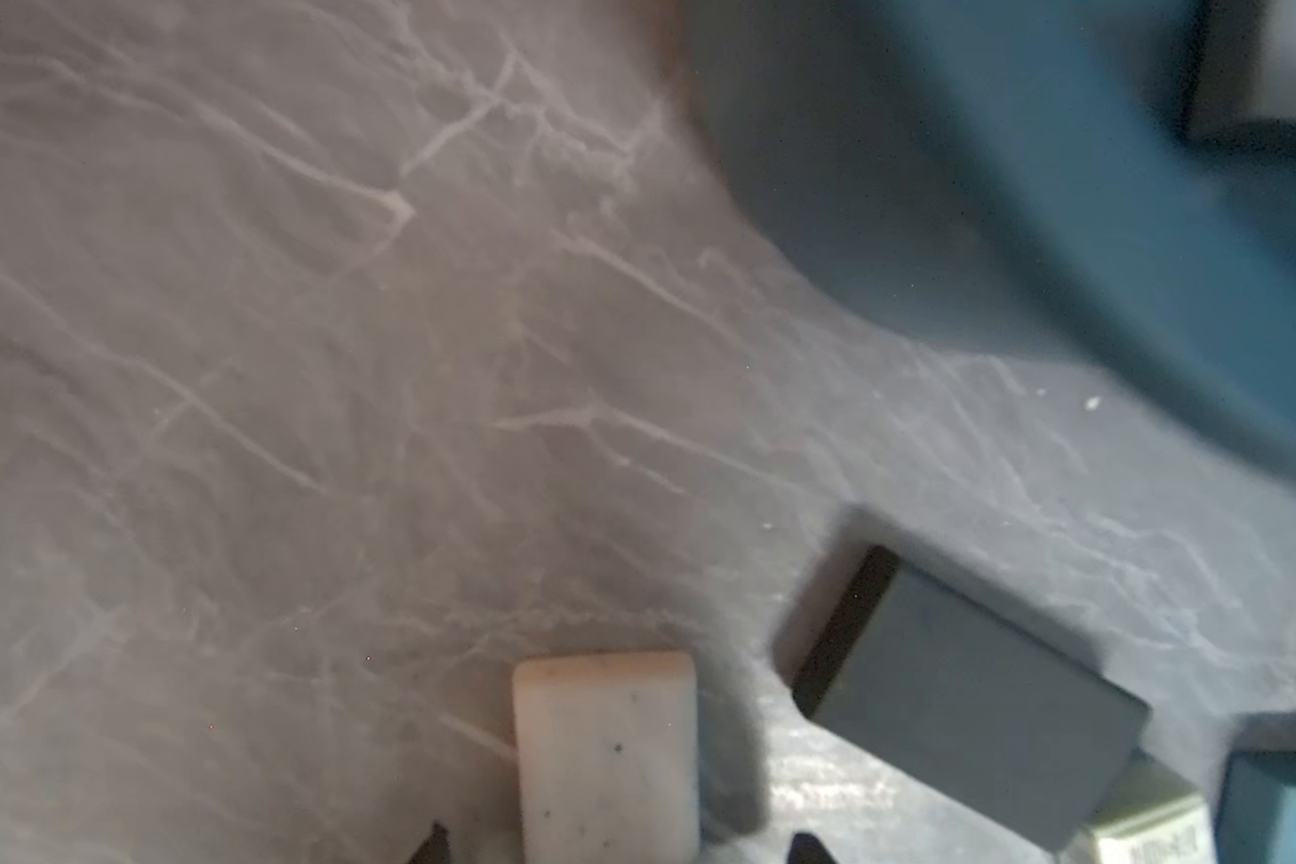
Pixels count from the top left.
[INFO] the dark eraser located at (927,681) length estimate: 1.8 inches
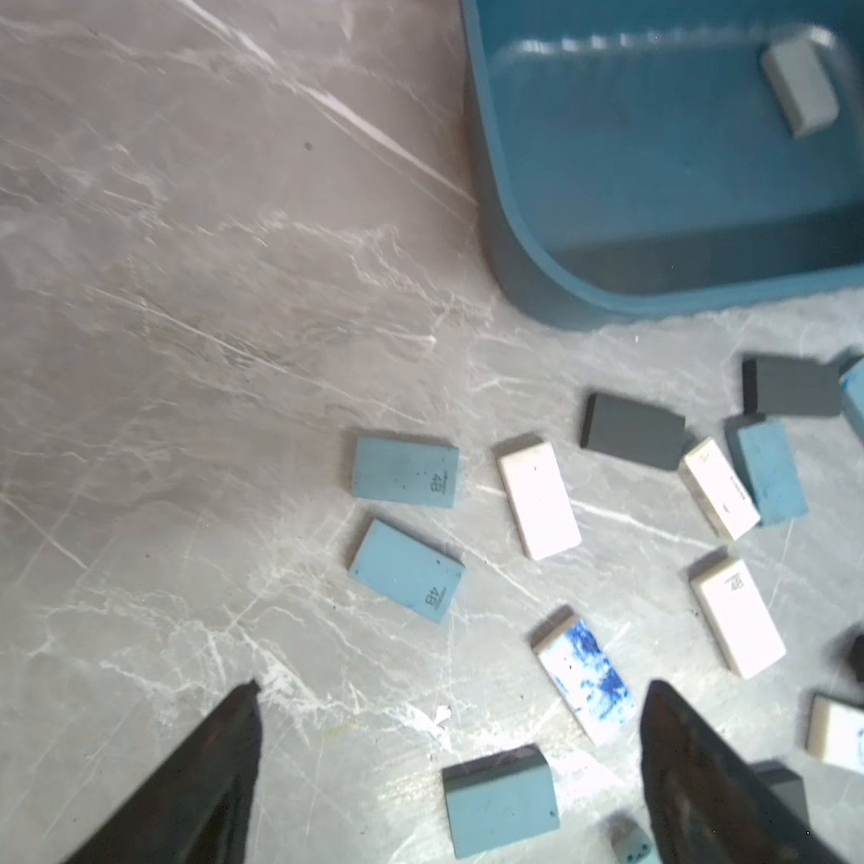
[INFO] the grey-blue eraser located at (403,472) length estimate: 1.7 inches
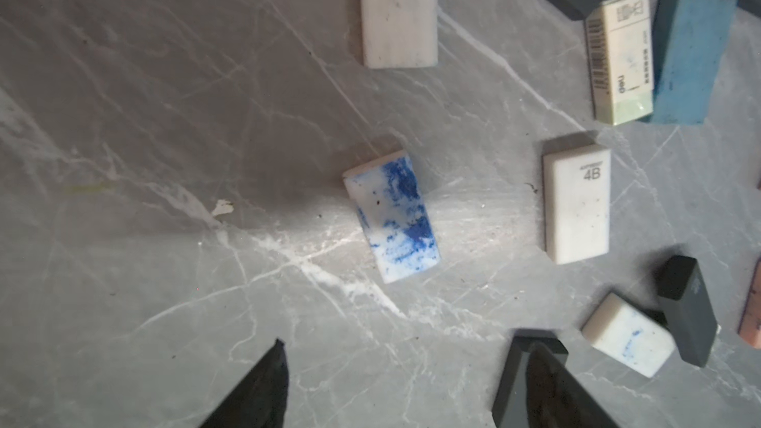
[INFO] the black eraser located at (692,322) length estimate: 2.0 inches
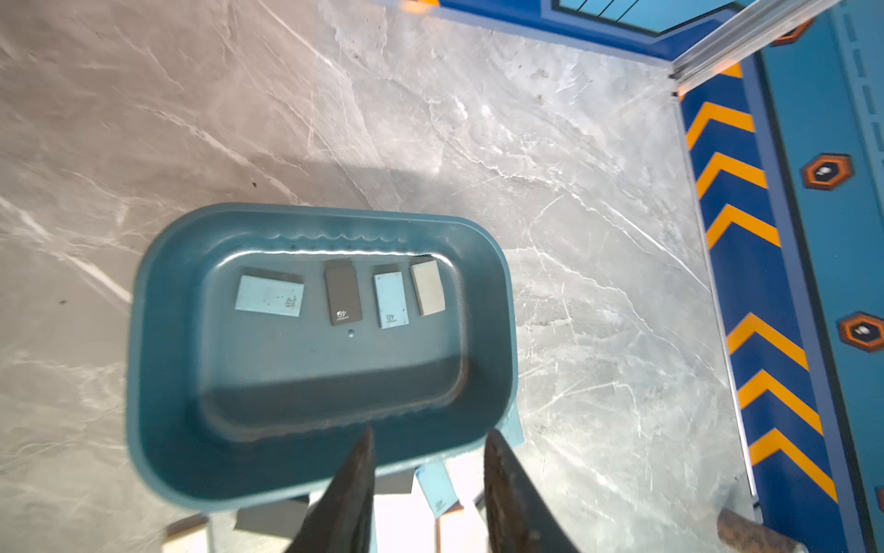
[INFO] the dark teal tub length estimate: 9.6 inches
